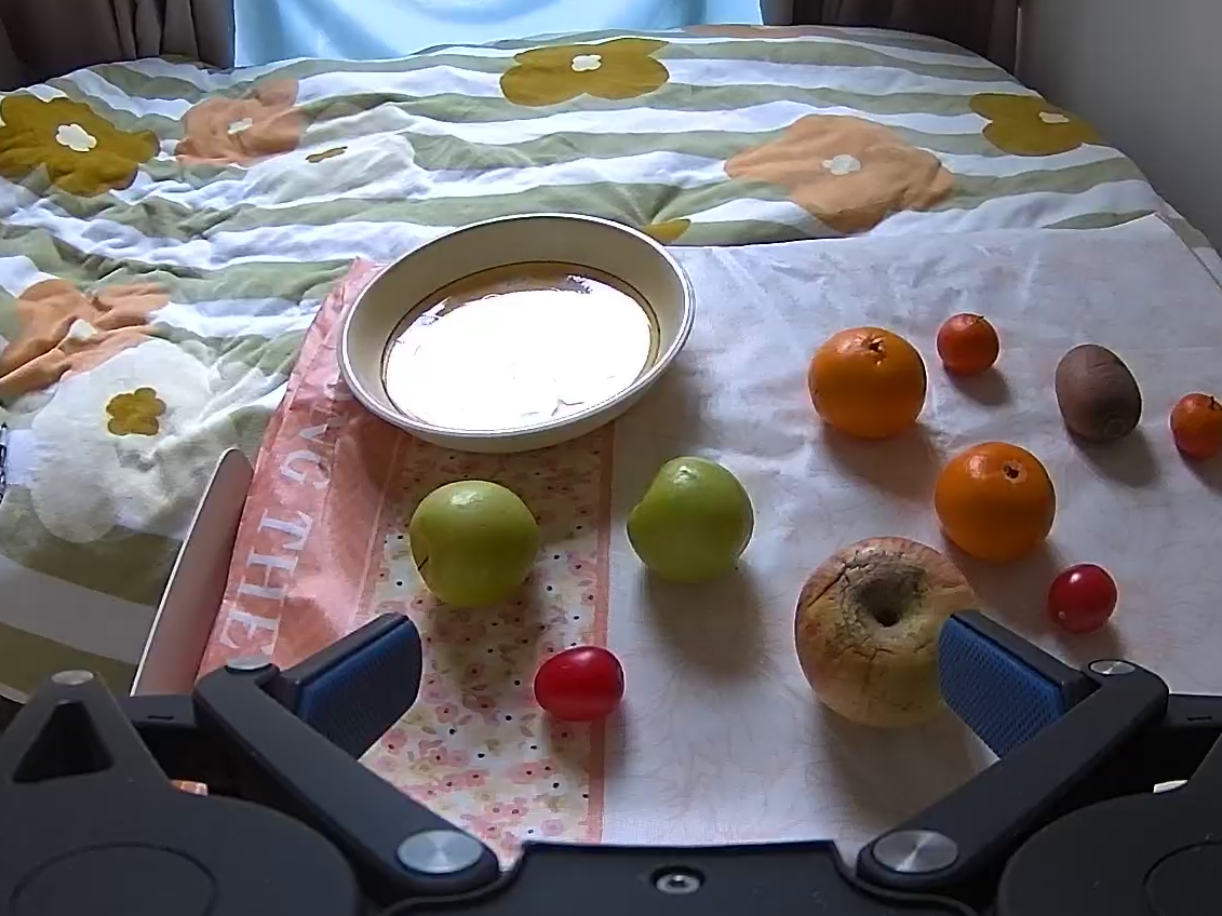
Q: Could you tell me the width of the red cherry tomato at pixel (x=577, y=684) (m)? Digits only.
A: 0.035
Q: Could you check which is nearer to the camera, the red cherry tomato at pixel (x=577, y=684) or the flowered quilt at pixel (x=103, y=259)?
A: red cherry tomato
